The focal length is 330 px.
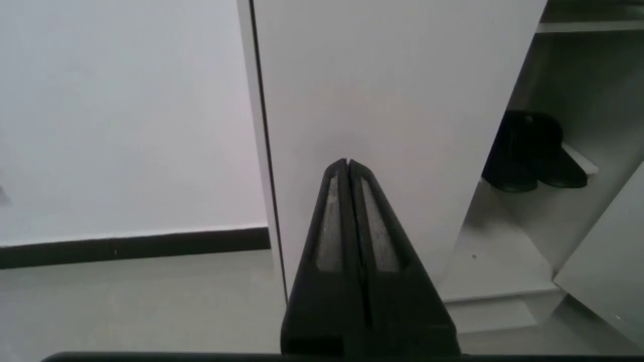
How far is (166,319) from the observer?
2.044ft

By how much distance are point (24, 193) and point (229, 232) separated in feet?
1.23

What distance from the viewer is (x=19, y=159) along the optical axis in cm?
55.9

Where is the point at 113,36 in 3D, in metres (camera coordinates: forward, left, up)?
(0.457, 0.291, 0.210)

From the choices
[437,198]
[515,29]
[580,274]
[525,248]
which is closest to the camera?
[515,29]

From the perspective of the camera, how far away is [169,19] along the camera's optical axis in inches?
17.70

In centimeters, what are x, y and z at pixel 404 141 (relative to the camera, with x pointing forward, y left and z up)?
(30.4, -7.6, 4.1)

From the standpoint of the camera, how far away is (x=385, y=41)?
244mm

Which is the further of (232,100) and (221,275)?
(221,275)

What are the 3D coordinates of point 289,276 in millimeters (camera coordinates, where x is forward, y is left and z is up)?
(396, 38, -108)

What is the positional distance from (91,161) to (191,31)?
303 millimetres

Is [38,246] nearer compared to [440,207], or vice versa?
[440,207]

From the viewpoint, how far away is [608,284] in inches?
18.01

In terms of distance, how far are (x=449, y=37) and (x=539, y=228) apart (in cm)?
47.5

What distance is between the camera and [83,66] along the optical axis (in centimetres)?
47.8

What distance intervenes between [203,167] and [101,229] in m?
0.28

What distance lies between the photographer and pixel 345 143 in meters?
0.29

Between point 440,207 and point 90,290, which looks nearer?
point 440,207

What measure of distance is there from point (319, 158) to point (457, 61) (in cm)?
13.8

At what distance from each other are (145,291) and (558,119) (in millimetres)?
812

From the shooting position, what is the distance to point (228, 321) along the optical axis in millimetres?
619

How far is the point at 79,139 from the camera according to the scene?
547 millimetres

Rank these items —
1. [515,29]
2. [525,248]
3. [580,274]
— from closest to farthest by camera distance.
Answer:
[515,29] < [580,274] < [525,248]
